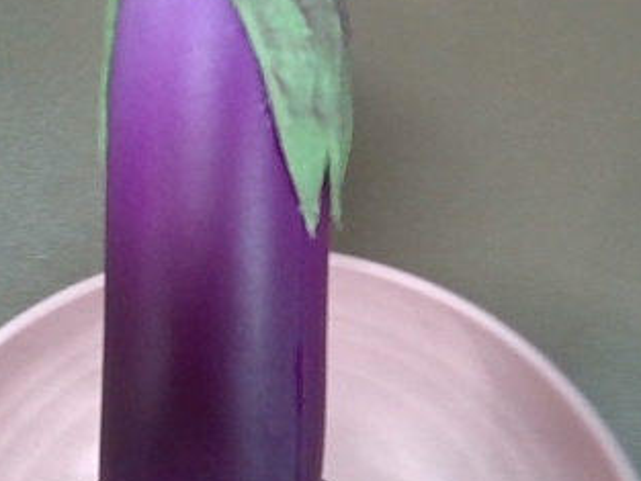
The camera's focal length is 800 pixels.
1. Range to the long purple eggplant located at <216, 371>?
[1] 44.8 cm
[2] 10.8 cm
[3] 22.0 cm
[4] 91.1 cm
2
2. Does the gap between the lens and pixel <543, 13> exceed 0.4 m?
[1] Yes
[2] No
2
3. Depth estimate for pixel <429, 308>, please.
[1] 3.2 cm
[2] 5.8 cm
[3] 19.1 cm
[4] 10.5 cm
3
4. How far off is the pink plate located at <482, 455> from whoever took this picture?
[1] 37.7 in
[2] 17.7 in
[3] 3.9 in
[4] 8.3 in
4
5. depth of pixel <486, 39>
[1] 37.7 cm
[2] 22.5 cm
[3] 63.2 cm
2
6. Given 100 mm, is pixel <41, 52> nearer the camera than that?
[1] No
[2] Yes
1
